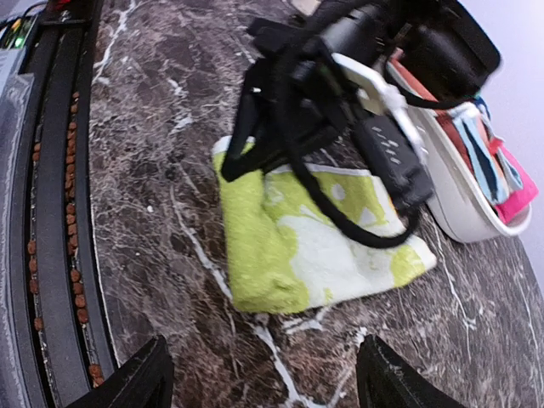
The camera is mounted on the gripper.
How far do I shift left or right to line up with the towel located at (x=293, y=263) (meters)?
0.019 meters right, approximately.
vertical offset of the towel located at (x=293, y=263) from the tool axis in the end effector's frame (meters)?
Move 0.030 meters down.
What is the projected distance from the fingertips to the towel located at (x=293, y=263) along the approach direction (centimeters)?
About 9.2 centimeters, forward only.
